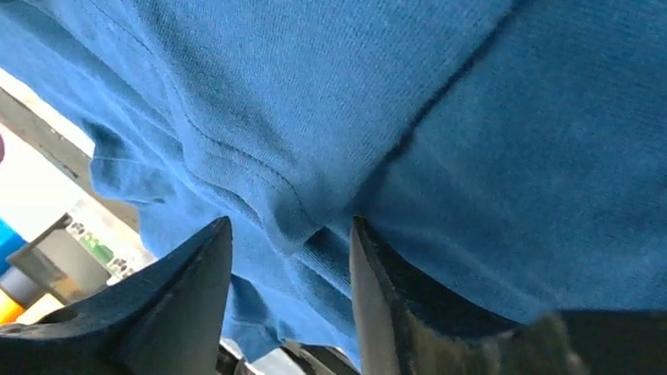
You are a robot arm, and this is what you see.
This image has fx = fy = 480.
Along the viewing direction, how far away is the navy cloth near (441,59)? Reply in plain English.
Maybe 0.076 metres.
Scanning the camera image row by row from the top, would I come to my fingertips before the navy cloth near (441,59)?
No.
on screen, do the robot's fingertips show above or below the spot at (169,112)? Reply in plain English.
In the frame, the robot's fingertips are below the spot at (169,112).
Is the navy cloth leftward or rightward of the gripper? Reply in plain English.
Easy: right.
